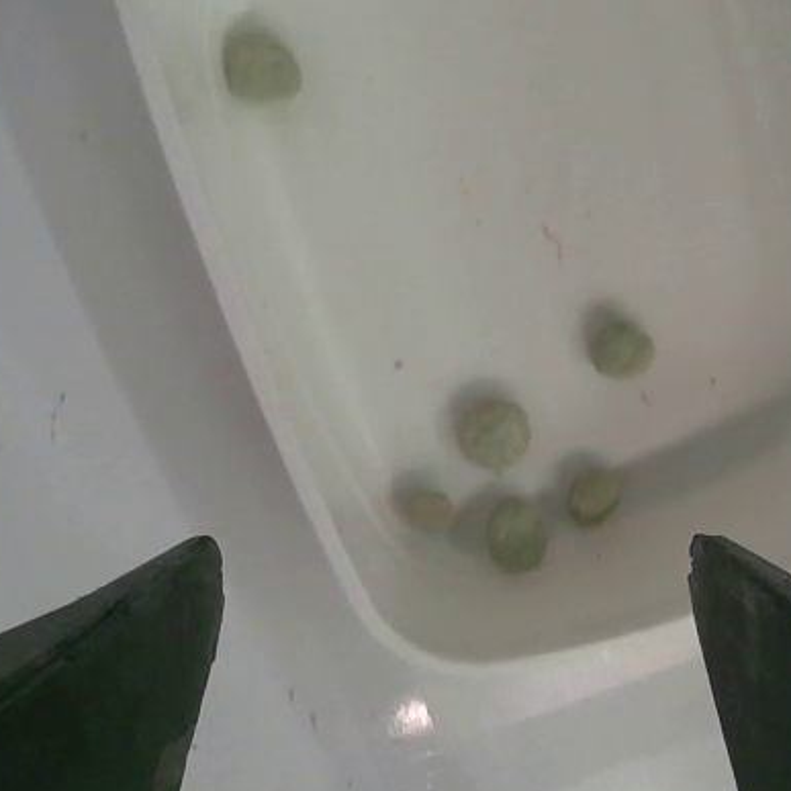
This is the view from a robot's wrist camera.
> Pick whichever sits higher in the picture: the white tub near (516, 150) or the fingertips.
the white tub near (516, 150)
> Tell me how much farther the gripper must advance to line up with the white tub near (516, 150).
10.4 inches
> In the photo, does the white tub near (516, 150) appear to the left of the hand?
no
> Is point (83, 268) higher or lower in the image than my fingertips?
higher
